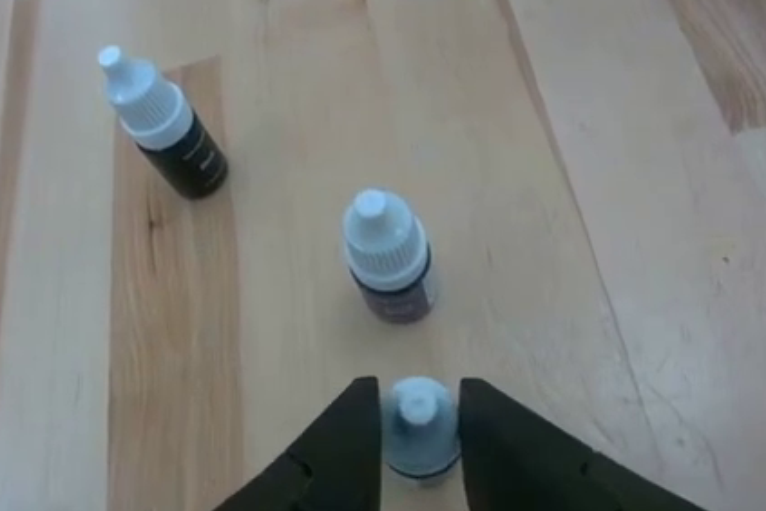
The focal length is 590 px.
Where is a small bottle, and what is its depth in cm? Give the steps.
Pixel: (165, 129)
Edges: (111, 46), (209, 194)
Apparent size = √((209 − 111)² + (194 − 46)²) = 178 px
True size ≈ 4.8 cm
Depth = focal length × true size ÷ apparent size = 590 × 4.8 ÷ 178 = 15.9 cm
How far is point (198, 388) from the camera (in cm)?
15.6
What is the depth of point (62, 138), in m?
0.197
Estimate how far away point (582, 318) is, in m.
0.145
